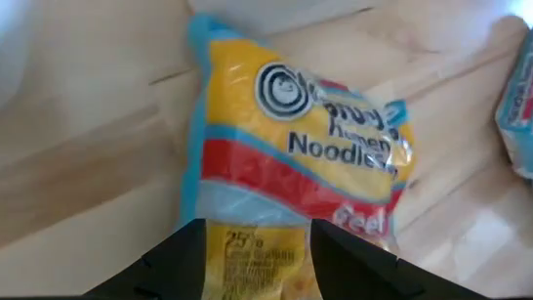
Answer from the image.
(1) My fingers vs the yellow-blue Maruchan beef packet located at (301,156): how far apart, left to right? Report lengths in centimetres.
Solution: right: 1.7 cm
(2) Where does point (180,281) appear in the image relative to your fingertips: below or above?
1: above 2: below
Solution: 2
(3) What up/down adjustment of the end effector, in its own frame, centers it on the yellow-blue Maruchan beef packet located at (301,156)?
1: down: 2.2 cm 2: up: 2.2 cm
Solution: 2
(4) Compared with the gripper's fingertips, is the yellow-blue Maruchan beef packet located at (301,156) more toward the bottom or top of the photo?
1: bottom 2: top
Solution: 2
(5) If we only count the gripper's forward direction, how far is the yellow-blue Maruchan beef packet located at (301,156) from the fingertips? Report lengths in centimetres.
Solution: 2.0 cm
